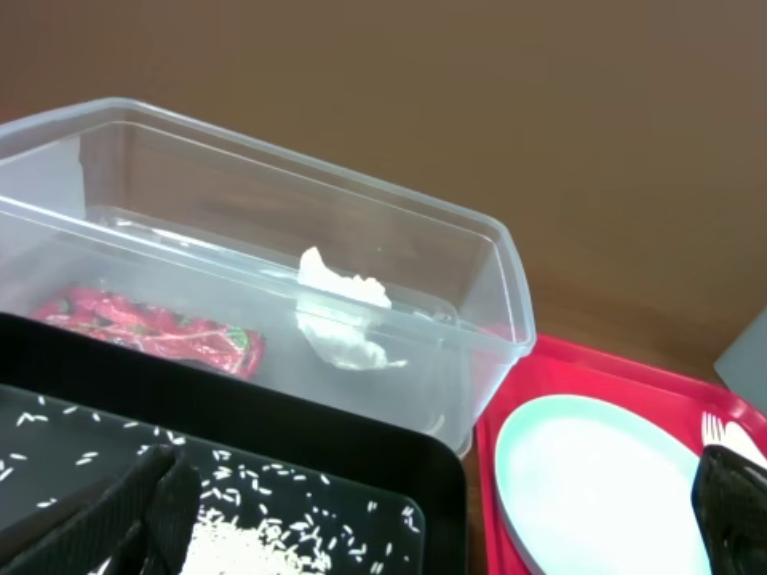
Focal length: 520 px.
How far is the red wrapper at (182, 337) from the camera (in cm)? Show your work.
Real size ≈ 12.6 cm
Endpoints: (51, 301), (259, 358)
Apparent size = √((259 − 51)² + (358 − 301)²) = 216 px
Depth = focal length × real size / apparent size = 520 × 12.6 / 216 = 30.3 cm
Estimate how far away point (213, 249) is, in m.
0.428
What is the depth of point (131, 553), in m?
0.079
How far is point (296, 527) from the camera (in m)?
0.257
